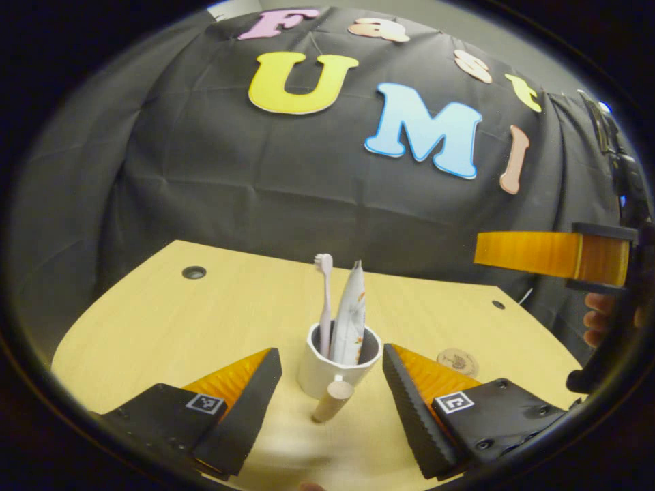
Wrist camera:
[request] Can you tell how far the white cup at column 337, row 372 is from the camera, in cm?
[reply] About 17.7 centimeters
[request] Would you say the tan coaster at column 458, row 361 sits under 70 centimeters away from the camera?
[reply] Yes
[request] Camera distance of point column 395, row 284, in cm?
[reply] About 58.4 centimeters
